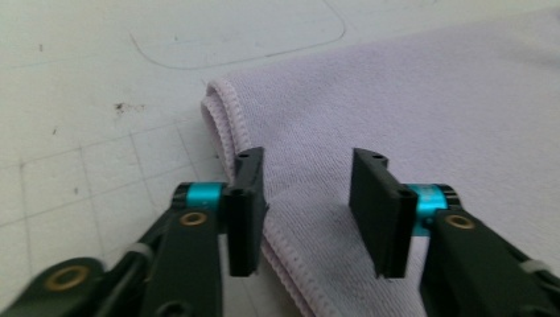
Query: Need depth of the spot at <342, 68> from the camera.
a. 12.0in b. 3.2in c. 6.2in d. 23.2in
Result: c
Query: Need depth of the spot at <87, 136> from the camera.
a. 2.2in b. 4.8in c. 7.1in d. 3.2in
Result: b
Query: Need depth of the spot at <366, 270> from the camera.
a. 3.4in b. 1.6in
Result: a
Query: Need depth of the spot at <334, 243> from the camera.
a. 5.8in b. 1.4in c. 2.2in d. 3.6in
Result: d
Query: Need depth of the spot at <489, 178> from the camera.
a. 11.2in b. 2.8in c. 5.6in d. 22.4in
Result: c
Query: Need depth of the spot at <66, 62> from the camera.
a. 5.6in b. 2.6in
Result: a
